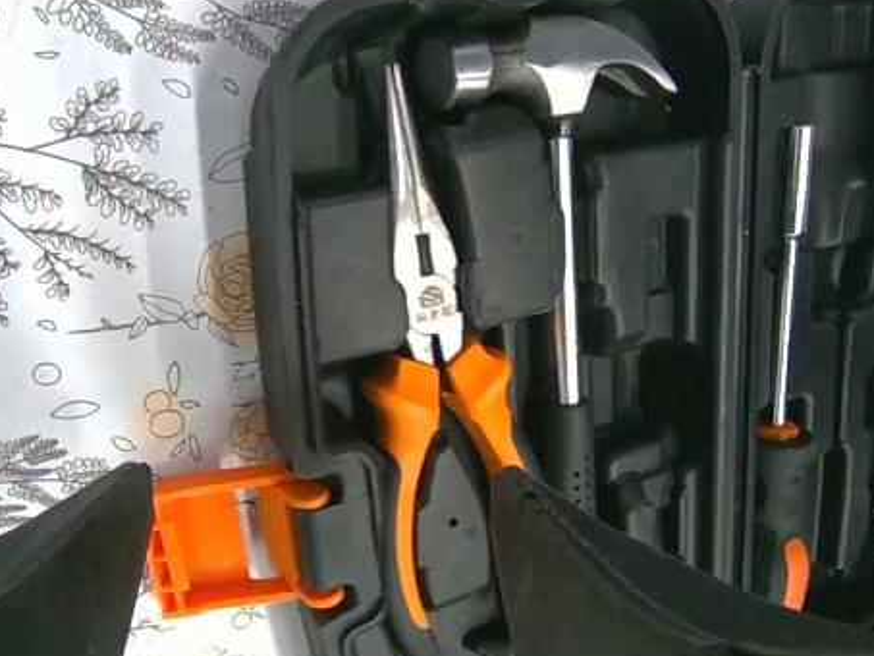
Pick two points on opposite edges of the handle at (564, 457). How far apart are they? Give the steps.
Physical size ≈ 1.5 cm
Opposite edges: (546, 457), (595, 457)
Size in the image = 595 - 546 = 49 px
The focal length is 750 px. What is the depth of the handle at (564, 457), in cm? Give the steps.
Depth = focal length * physical size / size in the image = 750 * 1.5 / 49 = 23.0 cm
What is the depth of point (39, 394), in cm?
17.8
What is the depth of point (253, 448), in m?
0.205
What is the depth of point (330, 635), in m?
0.196
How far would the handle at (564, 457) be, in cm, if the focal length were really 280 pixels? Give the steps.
Depth = focal length * physical size / size in the image = 280 * 1.5 / 49 = 8.6 cm
